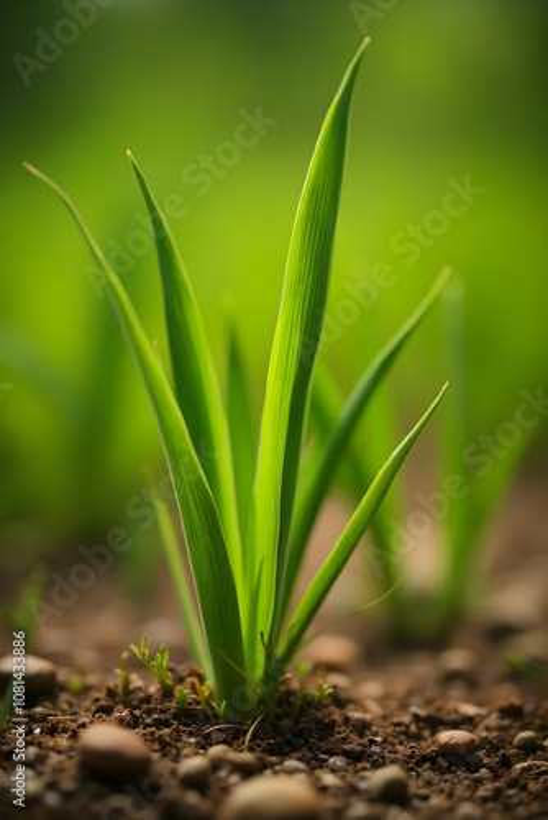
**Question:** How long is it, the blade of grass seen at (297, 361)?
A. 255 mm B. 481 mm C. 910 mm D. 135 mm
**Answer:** D

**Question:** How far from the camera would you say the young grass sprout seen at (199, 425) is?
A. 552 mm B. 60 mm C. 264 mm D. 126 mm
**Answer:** C

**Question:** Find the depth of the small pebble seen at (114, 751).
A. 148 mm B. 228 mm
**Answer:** B

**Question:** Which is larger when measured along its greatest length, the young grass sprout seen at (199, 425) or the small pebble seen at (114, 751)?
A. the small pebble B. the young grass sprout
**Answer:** B

